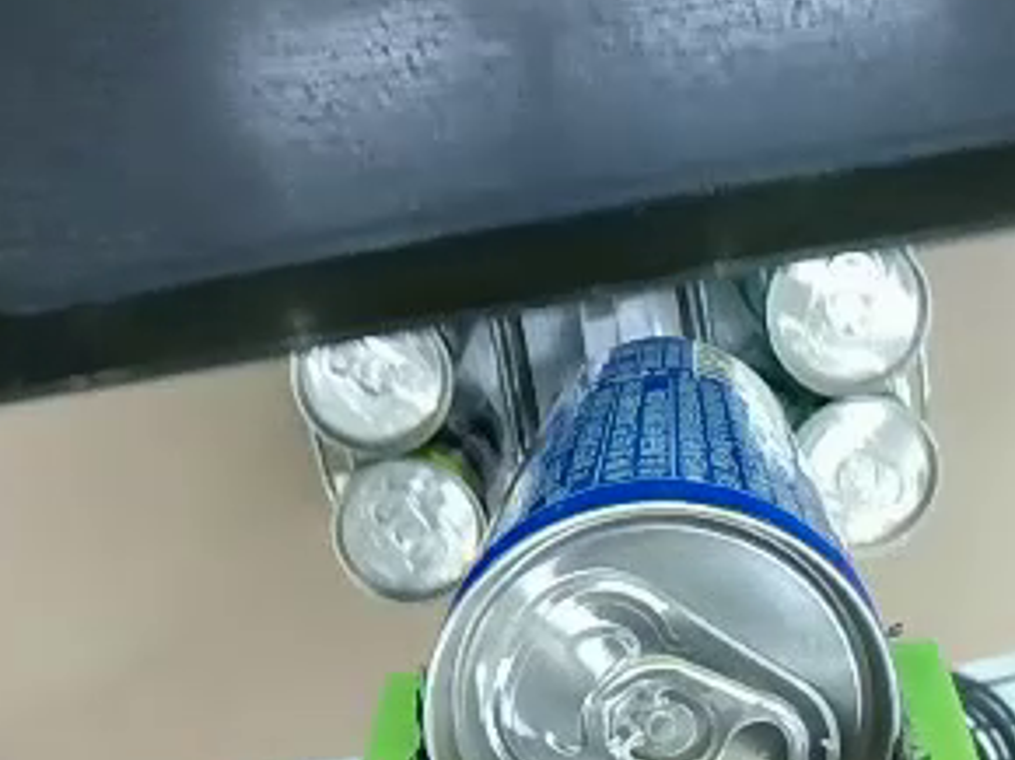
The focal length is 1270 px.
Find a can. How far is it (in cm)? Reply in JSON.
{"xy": [848, 309], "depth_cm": 37.8}
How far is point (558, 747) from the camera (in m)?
0.124
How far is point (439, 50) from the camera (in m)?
0.322
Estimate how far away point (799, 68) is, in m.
0.324
